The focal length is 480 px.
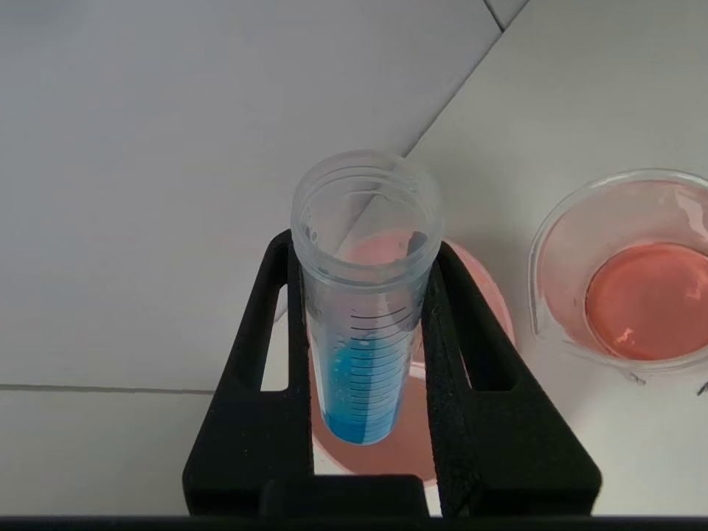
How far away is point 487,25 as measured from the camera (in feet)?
1.191

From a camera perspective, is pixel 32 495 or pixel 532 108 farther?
pixel 32 495

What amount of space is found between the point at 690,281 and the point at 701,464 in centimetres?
9.5

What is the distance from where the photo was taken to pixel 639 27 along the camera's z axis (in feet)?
1.052

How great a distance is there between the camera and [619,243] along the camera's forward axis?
0.289 metres

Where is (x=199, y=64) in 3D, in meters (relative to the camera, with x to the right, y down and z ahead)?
(-0.085, -0.110, 0.254)

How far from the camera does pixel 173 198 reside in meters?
0.296

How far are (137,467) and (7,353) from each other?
9.18 inches

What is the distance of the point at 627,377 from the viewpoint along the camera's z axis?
0.283 m

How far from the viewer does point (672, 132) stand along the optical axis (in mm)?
297

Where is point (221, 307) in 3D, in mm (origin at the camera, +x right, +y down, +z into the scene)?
(-110, 34, 388)

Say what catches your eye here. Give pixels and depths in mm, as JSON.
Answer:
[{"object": "blue tube", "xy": [368, 296], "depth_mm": 106}]

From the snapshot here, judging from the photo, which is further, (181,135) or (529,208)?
(529,208)

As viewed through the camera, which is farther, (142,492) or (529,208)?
(142,492)

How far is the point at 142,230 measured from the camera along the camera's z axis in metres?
0.297

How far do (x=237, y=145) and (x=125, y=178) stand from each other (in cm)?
7.2

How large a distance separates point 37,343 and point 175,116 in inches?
7.06

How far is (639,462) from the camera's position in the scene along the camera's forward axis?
0.888 feet
